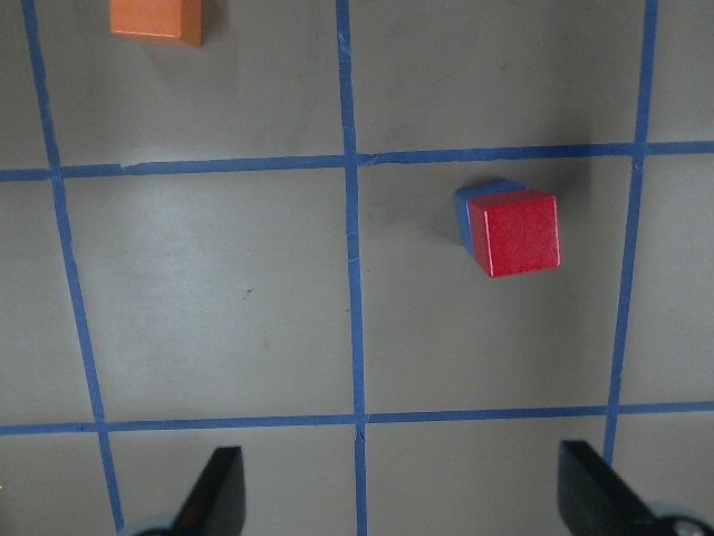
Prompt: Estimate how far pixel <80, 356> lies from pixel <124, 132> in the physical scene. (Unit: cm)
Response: 20.9cm

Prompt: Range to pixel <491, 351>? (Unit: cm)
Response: 47.3cm

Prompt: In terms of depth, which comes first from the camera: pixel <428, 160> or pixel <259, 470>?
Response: Pixel <428, 160>

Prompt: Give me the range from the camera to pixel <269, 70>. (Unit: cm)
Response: 40.9cm

